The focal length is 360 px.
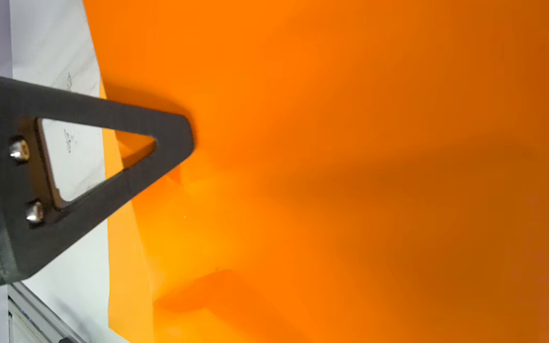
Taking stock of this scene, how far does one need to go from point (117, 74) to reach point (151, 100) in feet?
0.057

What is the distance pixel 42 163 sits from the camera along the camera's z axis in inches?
4.72

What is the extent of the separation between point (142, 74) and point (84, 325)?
1.317 feet

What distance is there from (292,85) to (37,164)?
0.105 meters

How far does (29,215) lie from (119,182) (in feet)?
0.107

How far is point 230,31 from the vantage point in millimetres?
147

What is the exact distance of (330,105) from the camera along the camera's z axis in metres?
0.156

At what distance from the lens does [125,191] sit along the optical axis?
0.127 metres

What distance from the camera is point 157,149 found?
13.0 centimetres

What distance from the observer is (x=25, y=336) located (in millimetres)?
529

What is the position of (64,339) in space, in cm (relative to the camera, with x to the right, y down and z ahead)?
(-29.2, 22.0, 45.1)

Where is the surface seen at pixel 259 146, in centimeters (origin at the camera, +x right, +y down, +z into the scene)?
(-0.8, -1.0, 15.7)

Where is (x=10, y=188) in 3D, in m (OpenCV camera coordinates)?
(-0.086, 0.005, 0.102)

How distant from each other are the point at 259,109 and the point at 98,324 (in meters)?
0.374

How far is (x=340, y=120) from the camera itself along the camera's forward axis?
0.156 metres

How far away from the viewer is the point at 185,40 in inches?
5.60

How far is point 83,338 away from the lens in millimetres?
422
